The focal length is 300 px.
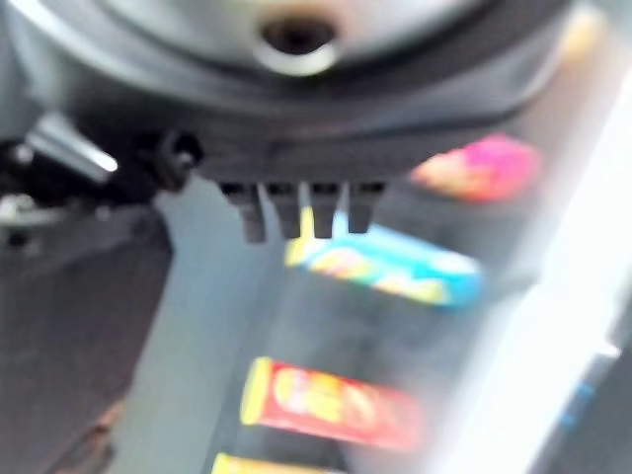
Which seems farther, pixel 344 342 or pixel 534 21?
pixel 344 342

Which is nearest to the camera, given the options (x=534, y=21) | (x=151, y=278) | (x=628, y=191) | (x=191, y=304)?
(x=534, y=21)

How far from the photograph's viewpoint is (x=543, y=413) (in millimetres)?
233

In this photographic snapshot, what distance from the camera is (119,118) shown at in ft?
0.175

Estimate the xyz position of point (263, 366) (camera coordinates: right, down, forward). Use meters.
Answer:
(-0.052, 0.121, 0.301)

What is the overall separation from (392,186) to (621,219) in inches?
10.83

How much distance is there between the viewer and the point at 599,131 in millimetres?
231

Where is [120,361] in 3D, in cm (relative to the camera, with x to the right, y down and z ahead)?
(-4.9, 2.9, 7.5)

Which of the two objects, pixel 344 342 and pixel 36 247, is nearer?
pixel 36 247

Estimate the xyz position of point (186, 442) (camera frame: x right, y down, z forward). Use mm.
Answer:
(-208, 316, 479)

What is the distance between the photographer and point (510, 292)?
0.910ft

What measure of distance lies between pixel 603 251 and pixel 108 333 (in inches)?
11.98

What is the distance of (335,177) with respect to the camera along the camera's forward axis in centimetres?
7.7

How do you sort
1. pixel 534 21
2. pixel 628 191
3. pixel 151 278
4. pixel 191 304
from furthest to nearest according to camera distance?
pixel 191 304, pixel 628 191, pixel 151 278, pixel 534 21

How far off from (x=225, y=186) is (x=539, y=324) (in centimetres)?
27.1

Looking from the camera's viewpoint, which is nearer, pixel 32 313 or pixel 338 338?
pixel 32 313

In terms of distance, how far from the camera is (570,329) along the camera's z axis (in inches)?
8.96

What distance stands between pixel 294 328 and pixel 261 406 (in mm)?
195

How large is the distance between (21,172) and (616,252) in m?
0.334

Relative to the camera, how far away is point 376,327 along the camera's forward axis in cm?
49.2

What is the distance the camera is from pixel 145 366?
0.452 m

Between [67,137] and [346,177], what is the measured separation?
68 millimetres

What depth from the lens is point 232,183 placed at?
97 millimetres
